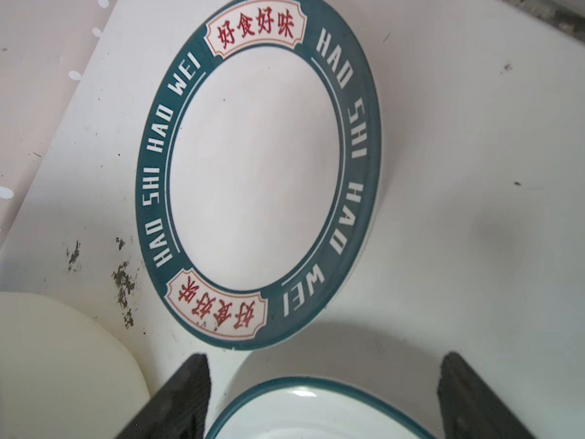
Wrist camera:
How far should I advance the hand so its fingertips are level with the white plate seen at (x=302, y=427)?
~1 inch.

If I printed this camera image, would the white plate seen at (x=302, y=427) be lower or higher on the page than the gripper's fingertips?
In the camera image, the white plate seen at (x=302, y=427) appears lower than the gripper's fingertips.

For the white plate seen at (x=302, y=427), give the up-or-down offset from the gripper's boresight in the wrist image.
3 inches down.

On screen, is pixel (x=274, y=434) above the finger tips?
No.

